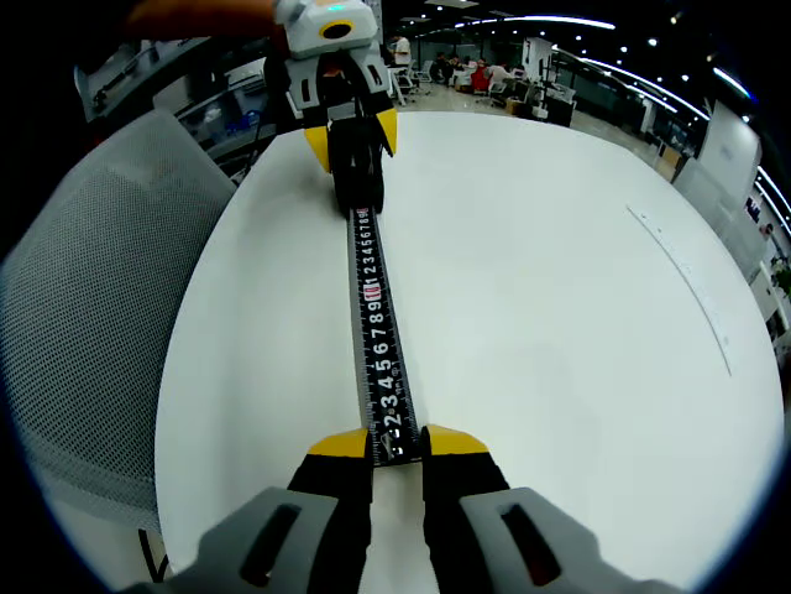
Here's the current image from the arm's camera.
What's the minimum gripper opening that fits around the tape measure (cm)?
2.4 cm
